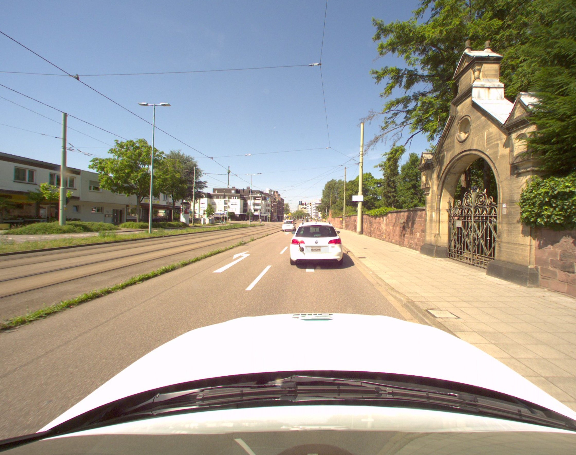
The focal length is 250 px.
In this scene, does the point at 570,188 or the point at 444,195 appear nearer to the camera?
the point at 570,188

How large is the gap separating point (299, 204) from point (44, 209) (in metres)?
45.3

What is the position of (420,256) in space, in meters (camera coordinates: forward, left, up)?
(9.07, -5.03, -1.07)

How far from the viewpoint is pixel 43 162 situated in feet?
94.1

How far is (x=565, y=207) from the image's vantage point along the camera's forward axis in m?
4.08

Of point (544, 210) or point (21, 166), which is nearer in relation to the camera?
point (544, 210)

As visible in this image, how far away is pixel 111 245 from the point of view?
14.1 meters

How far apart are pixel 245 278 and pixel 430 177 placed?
802 cm

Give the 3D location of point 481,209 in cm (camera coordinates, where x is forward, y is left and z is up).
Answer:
(650, -542, 50)

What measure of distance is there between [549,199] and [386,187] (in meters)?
29.8

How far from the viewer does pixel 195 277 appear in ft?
23.1

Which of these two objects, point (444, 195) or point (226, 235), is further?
point (226, 235)

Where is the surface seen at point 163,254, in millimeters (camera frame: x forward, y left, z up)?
(10953, 5139, -1114)

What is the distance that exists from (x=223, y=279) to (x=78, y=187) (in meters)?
36.0

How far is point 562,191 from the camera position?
13.3ft

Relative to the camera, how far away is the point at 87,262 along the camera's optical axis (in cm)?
901

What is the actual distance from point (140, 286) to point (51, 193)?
29.6 metres

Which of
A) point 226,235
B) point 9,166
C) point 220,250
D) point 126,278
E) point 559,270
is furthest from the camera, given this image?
point 9,166

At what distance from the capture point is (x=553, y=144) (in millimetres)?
4345

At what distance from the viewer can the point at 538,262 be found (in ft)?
16.0

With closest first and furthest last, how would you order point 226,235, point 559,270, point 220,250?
point 559,270
point 220,250
point 226,235

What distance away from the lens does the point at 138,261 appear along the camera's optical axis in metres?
9.37

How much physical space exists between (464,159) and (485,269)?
341 centimetres
